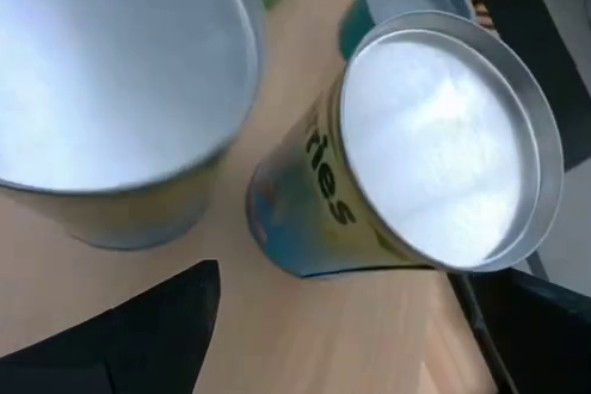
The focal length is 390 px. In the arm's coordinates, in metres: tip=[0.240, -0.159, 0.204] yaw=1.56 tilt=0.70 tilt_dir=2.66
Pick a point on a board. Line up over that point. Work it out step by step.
Board: pixel (295, 325)
Where the gripper would land: (356, 274)
Offset right in the image ≈ 0.005 m (measured parallel to the ground, though from here the point appears left of the landing spot)
Offset up in the image ≈ -0.016 m
Image right, in the arm's axes = (cos(yaw), sin(yaw)) = (cos(1.56), sin(1.56)) = (0.011, 1.000)
Image up, in the arm's axes = (-sin(yaw), cos(yaw)) = (-1.000, 0.011)
Move = offset right * image right + offset up * image up = 0.005 * (0.011, 1.000) + (-0.016) * (-1.000, 0.011) = (0.016, 0.005) m
Target = tip + move = (0.240, -0.159) + (0.016, 0.005) = (0.256, -0.154) m
Length of the move = sqrt(0.016^2 + 0.005^2) = 0.017 m
Lined up already (within 0.02 m)? 0.017 < 0.02, so yes
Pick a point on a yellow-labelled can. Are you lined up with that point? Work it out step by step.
Yellow-labelled can: pixel (439, 170)
Where the gripper would land: (356, 274)
Offset right in the image ≈ 0.009 m
Offset up in the image ≈ 0.023 m
Image right, in the arm's axes = (cos(yaw), sin(yaw)) = (cos(1.56), sin(1.56)) = (0.011, 1.000)
Image up, in the arm's axes = (-sin(yaw), cos(yaw)) = (-1.000, 0.011)
Move = offset right * image right + offset up * image up = 0.009 * (0.011, 1.000) + 0.023 * (-1.000, 0.011) = (-0.023, 0.009) m
Target = tip + move = (0.240, -0.159) + (-0.023, 0.009) = (0.217, -0.150) m
Length of the move = sqrt((-0.023)^2 + 0.009^2) = 0.025 m
Lined up (within 0.02 m)? 0.025 >= 0.02, so no
